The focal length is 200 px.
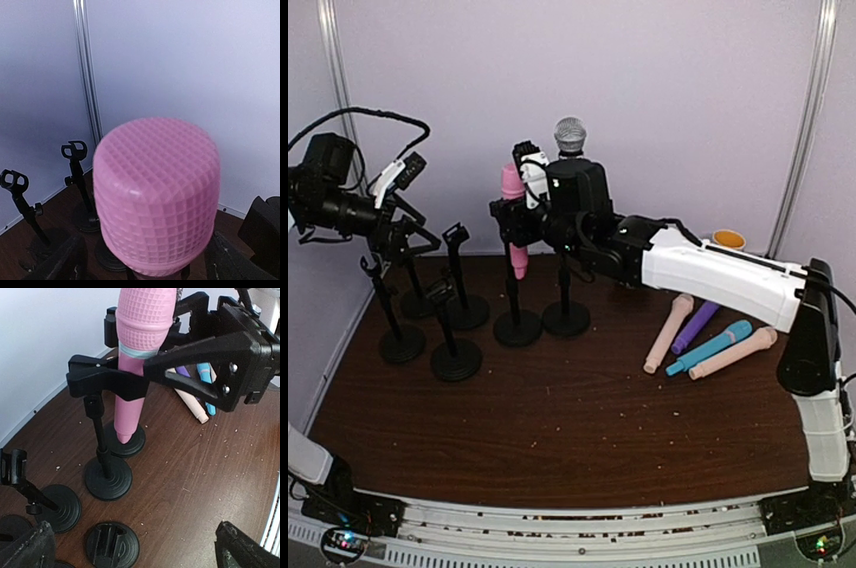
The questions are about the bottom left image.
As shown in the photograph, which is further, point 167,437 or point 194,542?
point 167,437

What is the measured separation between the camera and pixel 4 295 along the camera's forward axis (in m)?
0.28

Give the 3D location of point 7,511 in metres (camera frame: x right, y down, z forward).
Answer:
(-0.315, 0.197, 0.364)

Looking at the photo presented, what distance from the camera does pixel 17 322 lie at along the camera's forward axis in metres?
0.35

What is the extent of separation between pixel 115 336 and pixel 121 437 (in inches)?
5.39

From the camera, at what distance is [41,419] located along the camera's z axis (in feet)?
1.69

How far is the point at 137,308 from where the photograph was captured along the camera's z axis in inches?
4.75

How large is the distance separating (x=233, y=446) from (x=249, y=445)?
0.209 ft

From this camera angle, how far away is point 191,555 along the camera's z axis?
1.157 ft

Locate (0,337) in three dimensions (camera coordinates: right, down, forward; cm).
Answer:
(-31.3, -20.8, 33.7)

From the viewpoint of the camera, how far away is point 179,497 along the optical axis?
0.42 meters

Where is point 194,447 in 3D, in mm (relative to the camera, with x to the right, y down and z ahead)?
(143, 51, 502)

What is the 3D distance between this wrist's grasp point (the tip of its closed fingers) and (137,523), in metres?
0.33

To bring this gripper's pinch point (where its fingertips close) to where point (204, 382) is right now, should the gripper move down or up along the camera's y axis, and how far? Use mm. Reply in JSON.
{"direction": "up", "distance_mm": 93}

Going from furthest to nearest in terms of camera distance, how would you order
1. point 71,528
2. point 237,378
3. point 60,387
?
point 60,387, point 71,528, point 237,378

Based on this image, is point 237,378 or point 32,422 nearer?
point 237,378

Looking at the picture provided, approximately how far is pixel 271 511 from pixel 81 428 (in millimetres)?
560

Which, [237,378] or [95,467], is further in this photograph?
[95,467]

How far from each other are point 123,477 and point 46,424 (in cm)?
26.5

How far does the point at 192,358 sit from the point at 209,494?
39.3 centimetres

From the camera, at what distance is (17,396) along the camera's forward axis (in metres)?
0.47

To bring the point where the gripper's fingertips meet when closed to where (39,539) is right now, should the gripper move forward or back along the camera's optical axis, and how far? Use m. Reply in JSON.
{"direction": "back", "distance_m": 0.017}

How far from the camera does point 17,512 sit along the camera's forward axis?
0.37 m

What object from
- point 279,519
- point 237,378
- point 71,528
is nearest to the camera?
point 237,378

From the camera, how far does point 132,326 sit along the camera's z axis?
0.434 feet

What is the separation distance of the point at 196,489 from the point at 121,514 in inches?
7.32

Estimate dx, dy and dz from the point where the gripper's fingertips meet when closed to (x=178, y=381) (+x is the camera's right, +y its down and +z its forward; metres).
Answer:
(0.031, -0.091, 0.053)
